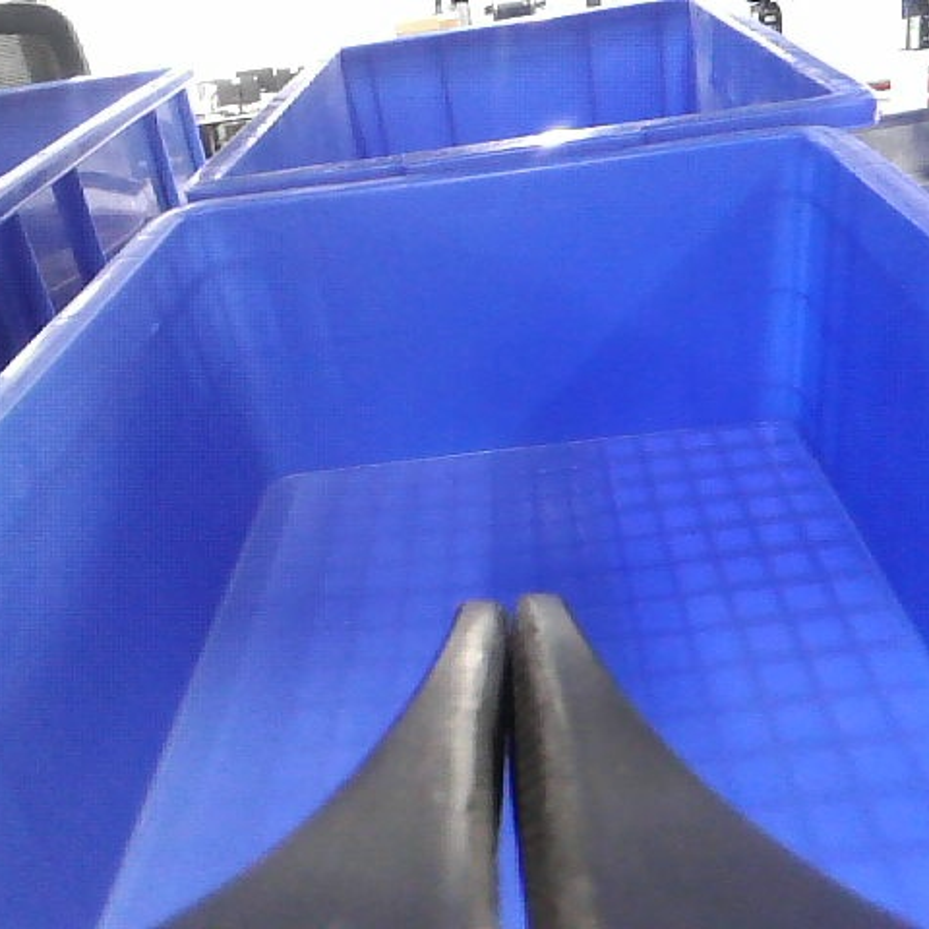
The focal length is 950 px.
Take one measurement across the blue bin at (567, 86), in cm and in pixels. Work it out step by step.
Actual span ≈ 37.5 cm
Opposite edges: (250, 123), (809, 58)
Span in pixels = √((809 - 250)² + (123 - 58)²) = 563 px
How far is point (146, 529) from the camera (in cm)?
38.4
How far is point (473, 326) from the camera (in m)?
0.494
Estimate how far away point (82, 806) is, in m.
0.314
